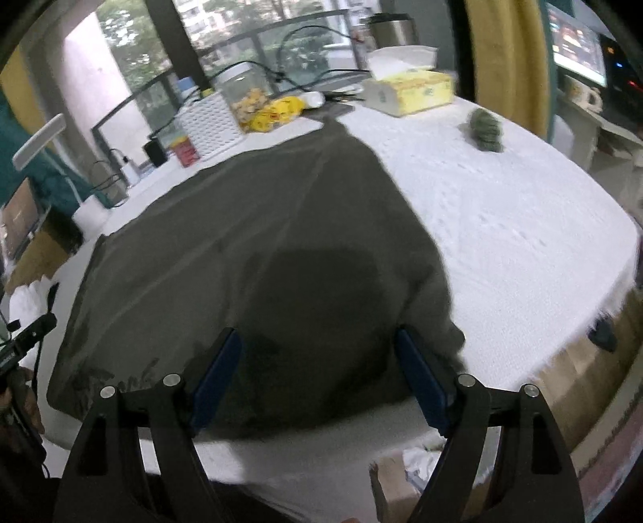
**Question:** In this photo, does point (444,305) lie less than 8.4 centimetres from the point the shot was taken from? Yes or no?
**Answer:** No.

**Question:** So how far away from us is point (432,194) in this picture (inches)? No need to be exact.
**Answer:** 7

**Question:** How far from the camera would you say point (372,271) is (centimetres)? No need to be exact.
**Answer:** 14

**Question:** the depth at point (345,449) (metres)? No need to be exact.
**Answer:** 0.10

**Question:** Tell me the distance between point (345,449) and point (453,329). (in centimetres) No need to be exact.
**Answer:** 8

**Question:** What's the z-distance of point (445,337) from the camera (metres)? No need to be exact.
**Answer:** 0.11

